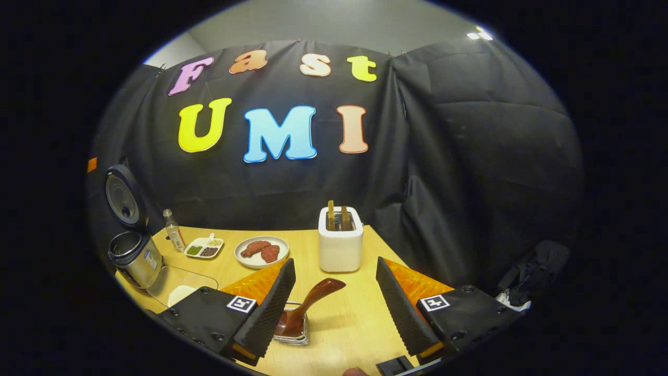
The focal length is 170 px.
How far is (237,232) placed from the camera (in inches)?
26.65

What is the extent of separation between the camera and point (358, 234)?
42.4 centimetres

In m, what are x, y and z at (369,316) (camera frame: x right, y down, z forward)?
(0.080, 0.321, 0.270)

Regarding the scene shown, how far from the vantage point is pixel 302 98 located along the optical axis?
0.771 metres

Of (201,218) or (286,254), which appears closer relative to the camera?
(286,254)

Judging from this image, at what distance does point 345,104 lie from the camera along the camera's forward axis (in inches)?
33.29

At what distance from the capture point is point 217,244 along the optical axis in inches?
20.74

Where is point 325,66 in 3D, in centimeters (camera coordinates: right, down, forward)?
(-5.6, -87.9, 77.2)

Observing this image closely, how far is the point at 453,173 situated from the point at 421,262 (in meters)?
0.545

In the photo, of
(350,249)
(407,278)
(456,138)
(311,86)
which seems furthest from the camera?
(311,86)

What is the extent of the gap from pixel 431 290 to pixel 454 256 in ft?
2.504

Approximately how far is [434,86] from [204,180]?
4.447 ft

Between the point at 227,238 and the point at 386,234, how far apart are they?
0.850 m

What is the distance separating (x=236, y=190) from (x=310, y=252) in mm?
516

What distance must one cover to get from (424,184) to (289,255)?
75.3 centimetres

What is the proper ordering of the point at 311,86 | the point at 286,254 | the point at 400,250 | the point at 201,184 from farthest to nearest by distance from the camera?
1. the point at 400,250
2. the point at 311,86
3. the point at 201,184
4. the point at 286,254

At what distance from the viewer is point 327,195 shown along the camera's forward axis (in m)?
0.902

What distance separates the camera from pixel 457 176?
2.002 feet

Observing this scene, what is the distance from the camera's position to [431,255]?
673mm

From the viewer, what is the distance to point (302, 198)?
86.5 centimetres

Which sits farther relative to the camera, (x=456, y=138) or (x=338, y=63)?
(x=338, y=63)

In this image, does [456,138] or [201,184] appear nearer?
[456,138]

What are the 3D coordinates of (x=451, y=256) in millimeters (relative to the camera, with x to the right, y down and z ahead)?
(556, 352, 594)
